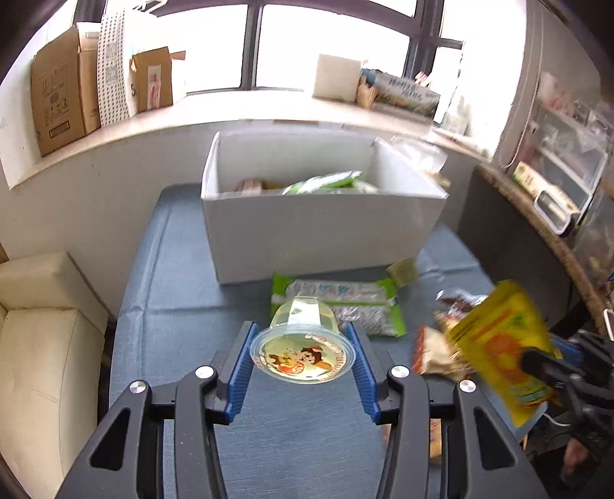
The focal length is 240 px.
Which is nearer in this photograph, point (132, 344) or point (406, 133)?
point (132, 344)

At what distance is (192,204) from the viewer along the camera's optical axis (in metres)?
0.378

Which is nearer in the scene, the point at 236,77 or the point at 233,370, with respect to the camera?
the point at 233,370

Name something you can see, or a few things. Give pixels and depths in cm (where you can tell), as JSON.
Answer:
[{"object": "clear jelly cup", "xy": [302, 345]}, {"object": "green packet", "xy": [326, 182], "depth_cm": 33.7}, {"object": "blue tablecloth", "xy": [184, 307], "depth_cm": 24.3}]

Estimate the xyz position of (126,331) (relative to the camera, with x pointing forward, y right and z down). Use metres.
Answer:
(0.208, -0.203, 0.075)

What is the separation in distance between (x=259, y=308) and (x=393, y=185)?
29.1cm

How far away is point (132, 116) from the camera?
453 mm

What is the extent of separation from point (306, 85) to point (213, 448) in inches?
37.87

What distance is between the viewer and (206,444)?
0.045 m

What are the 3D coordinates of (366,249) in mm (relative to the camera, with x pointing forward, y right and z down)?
(285, 79, -21)

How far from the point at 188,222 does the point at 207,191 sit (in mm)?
165

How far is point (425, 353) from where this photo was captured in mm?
223

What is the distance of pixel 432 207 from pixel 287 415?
11.13 inches

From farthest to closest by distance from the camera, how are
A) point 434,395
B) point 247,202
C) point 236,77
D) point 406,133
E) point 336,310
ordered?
point 236,77
point 406,133
point 336,310
point 247,202
point 434,395

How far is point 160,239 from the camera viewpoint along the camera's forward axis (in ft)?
1.017

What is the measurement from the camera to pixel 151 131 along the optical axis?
322mm

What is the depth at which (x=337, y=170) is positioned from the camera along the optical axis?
0.409 meters

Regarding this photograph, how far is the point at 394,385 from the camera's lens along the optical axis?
72mm
